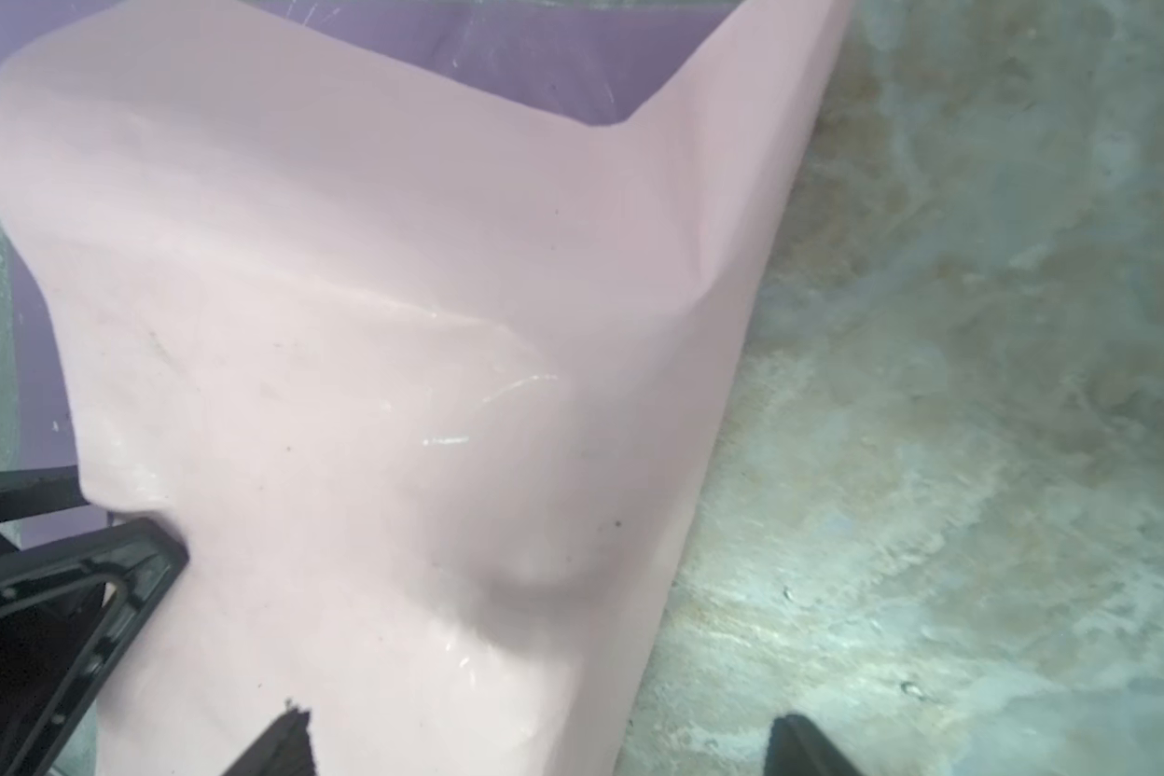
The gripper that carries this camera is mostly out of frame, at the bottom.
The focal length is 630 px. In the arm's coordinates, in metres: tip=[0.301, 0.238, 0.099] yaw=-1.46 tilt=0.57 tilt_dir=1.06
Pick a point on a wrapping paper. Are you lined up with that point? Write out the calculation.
Wrapping paper: pixel (398, 296)
Going straight down, the gripper lands at: (701, 547)
Error right in the image ~ -0.026 m
Error up in the image ~ 0.063 m
Image right, in the arm's axes = (cos(yaw), sin(yaw)) = (cos(-1.46), sin(-1.46)) = (0.111, -0.994)
Image up, in the arm's axes = (-sin(yaw), cos(yaw)) = (0.994, 0.111)
Move = error right * image right + error up * image up = -0.026 * (0.111, -0.994) + 0.063 * (0.994, 0.111) = (0.060, 0.033) m
New position = tip + move = (0.301, 0.238) + (0.060, 0.033) = (0.361, 0.271) m
Length of the move = sqrt(0.060**2 + 0.033**2) = 0.068 m
Lined up (within 0.02 m)? 0.068 >= 0.02, so no
